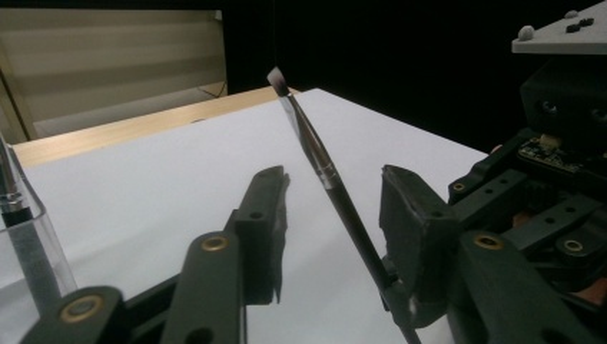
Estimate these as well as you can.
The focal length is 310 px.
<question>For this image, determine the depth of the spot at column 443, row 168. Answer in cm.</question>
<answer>Close to 41.5 centimetres.</answer>
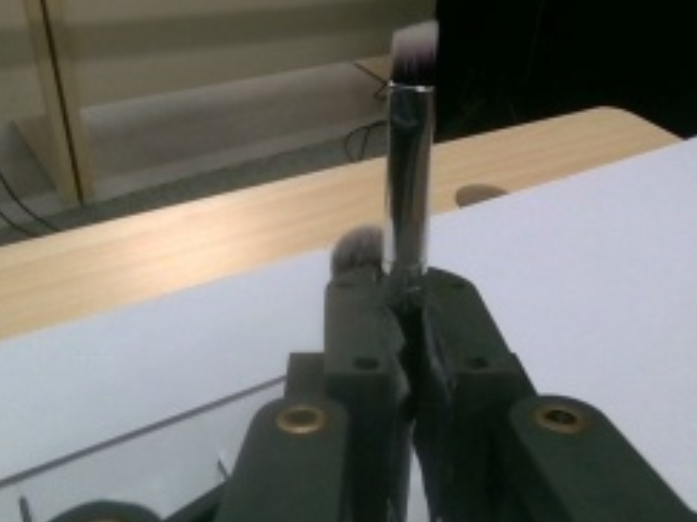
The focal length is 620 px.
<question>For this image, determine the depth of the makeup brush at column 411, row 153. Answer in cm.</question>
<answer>Close to 9.0 centimetres.</answer>
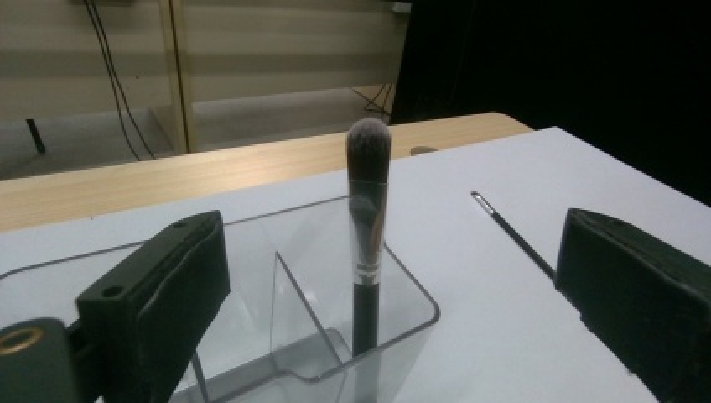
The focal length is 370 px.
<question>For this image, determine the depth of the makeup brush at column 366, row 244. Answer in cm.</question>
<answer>Close to 15.4 centimetres.</answer>
